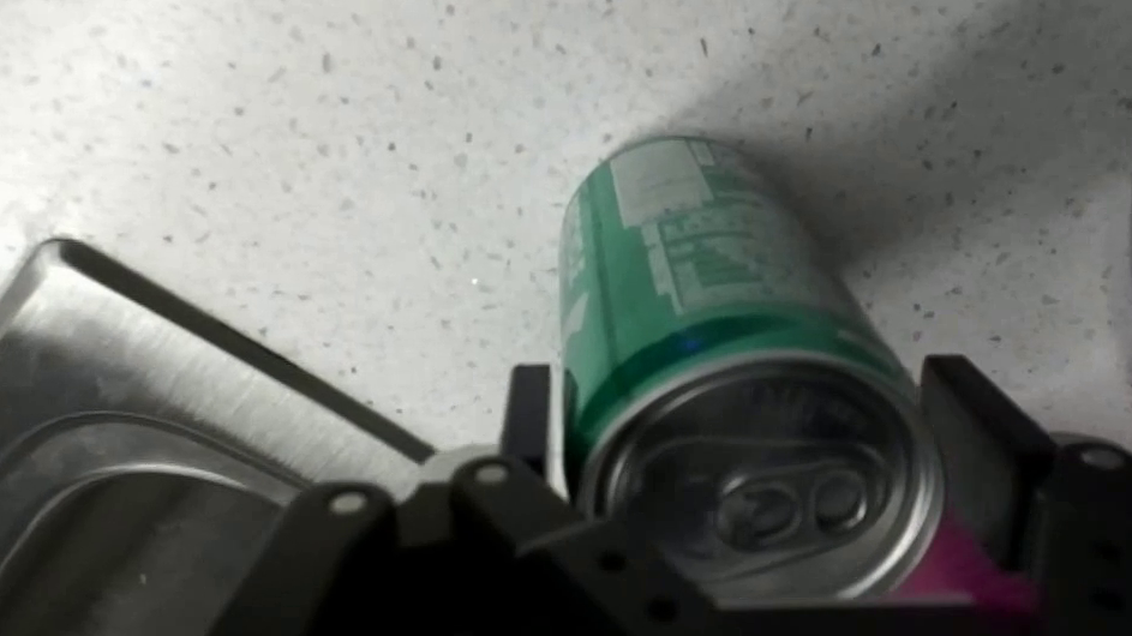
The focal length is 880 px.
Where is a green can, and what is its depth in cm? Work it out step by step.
Location: (747, 441)
Edge pixels: (564, 372), (900, 365)
Apparent size = √((900 − 564)² + (372 − 365)²) = 336 px
True size ≈ 5.4 cm
Distance = focal length × true size / apparent size = 880 × 5.4 / 336 = 14.1 cm
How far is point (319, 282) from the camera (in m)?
0.226
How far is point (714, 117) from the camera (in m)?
0.206
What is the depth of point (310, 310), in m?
0.229
